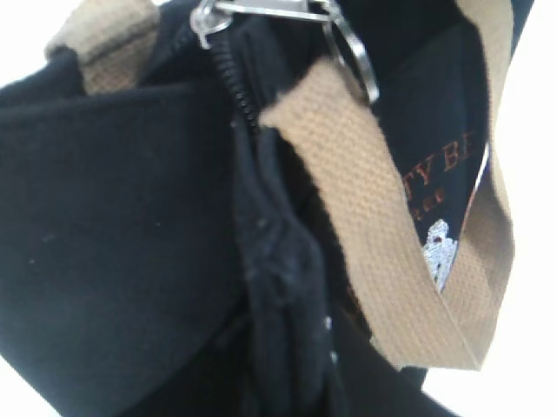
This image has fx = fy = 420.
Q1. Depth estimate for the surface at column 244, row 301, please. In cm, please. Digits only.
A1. 10.1

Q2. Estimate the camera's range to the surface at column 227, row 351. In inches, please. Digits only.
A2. 3.2

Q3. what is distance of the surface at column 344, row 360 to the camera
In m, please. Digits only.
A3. 0.078

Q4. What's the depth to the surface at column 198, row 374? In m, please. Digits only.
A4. 0.072

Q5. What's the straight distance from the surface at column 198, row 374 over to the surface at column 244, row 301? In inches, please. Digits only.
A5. 1.2

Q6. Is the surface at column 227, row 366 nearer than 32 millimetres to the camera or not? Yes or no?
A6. no

